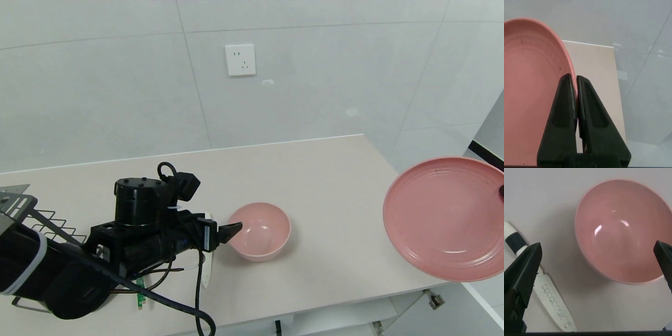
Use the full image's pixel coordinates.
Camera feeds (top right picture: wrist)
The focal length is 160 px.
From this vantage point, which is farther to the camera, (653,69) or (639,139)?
(639,139)

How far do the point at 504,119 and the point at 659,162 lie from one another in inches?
55.33

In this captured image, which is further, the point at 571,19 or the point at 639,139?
the point at 639,139

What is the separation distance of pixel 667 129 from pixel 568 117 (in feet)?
4.191

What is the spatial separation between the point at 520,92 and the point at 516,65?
3.0 cm

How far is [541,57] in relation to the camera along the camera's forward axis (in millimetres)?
142

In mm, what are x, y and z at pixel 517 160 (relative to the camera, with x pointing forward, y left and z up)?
(137, 67, -72)

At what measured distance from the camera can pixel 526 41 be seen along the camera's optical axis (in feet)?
0.488

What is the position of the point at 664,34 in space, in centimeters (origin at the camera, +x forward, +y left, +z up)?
(71.1, -31.7, 20.8)

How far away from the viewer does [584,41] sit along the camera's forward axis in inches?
29.31

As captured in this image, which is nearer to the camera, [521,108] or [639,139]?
[521,108]

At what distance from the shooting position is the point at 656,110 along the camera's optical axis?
1.057 meters

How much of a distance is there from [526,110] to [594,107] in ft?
0.277

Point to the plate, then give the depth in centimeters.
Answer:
(511, 94), 15.4 centimeters

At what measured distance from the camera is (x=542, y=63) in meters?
0.142

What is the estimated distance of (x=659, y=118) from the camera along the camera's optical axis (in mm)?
1113

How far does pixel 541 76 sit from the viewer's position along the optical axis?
141 mm

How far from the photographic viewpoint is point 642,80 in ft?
2.913
